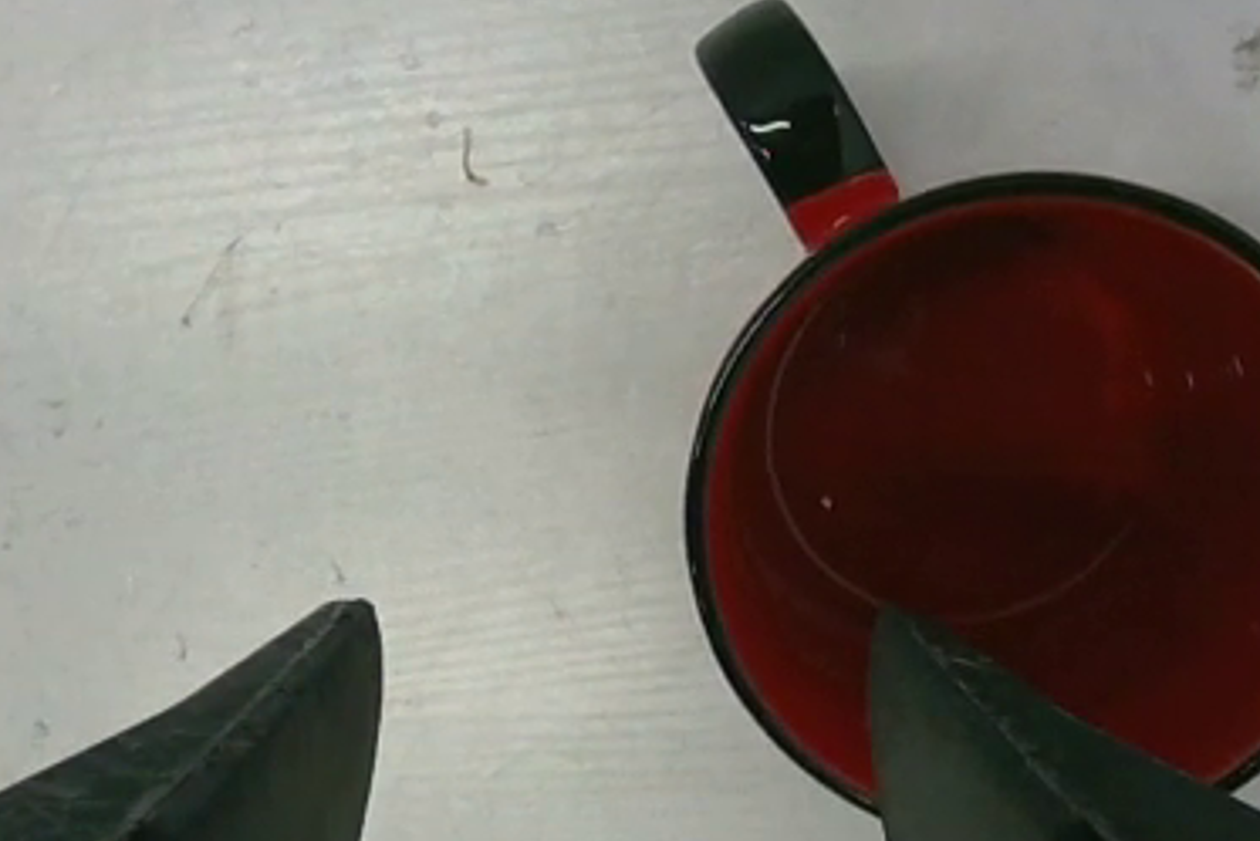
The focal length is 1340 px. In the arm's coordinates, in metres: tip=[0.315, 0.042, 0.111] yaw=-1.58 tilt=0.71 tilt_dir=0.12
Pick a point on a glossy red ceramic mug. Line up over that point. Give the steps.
Glossy red ceramic mug: at (1042, 413)
Where the gripper would land: (694, 472)
Offset right in the picture ~ 0.065 m
Offset up in the picture ~ 0.014 m
Picture right, in the arm's axes = (cos(yaw), sin(yaw)) = (cos(-1.58), sin(-1.58)) = (-0.009, -1.000)
Picture up, in the arm's axes = (-sin(yaw), cos(yaw)) = (1.000, -0.009)
Move = offset right * picture right + offset up * picture up = 0.065 * (-0.009, -1.000) + 0.014 * (1.000, -0.009) = (0.013, -0.065) m
Target = tip + move = (0.315, 0.042) + (0.013, -0.065) = (0.328, -0.023) m
Length of the move = sqrt(0.013**2 + (-0.065)**2) = 0.066 m
Lined up before moving (within 0.02 m)? 0.066 >= 0.02, so no
